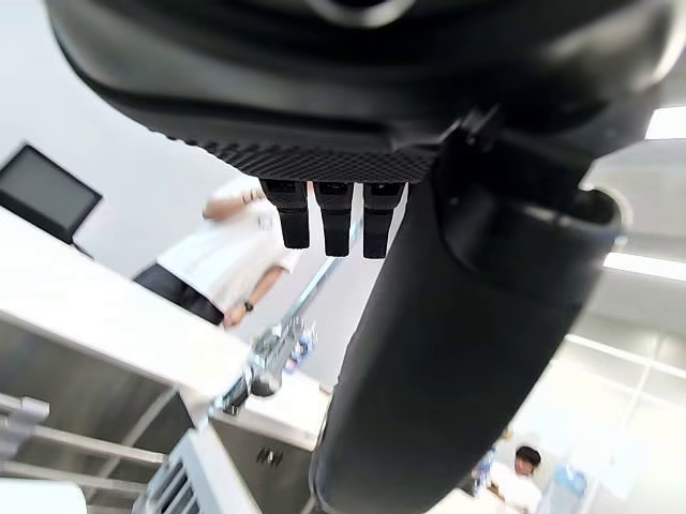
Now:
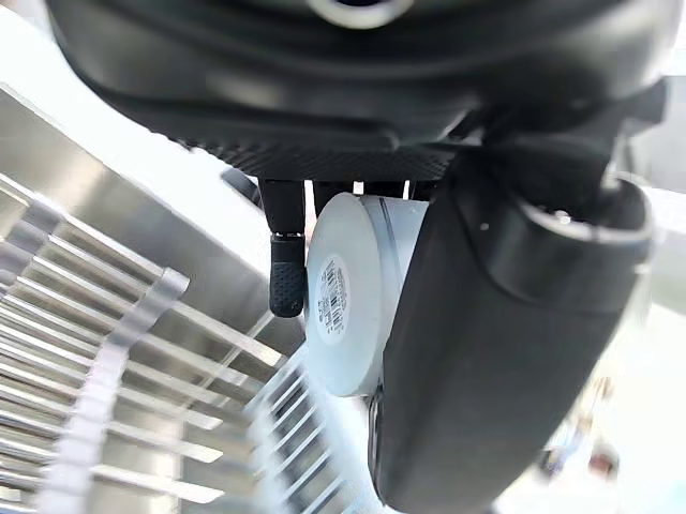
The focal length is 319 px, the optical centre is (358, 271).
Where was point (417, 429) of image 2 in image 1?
on the gripper
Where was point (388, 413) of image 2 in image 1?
on the gripper
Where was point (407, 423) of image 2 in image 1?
on the gripper
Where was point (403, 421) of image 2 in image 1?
on the gripper
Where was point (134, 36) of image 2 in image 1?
on the gripper
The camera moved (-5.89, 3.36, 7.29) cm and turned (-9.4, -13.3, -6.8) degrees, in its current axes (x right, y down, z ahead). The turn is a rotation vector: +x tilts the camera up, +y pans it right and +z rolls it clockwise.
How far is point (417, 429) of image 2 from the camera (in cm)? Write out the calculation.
In image 1: it moves with the camera, so can't triangulate
Depth ≈ 6.1 cm
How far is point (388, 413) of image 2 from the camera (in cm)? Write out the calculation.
In image 1: it moves with the camera, so can't triangulate
Depth ≈ 6.9 cm
